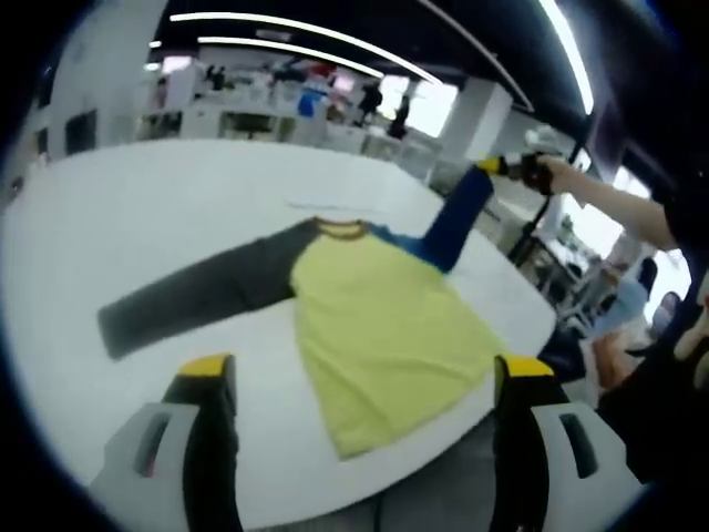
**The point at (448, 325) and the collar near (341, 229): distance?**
30.4 cm

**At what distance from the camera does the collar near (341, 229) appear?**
52.7 cm

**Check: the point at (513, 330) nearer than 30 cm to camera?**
no

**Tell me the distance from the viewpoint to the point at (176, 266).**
28.7 cm

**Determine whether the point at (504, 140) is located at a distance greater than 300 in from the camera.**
no

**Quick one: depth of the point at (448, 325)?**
40.1 cm

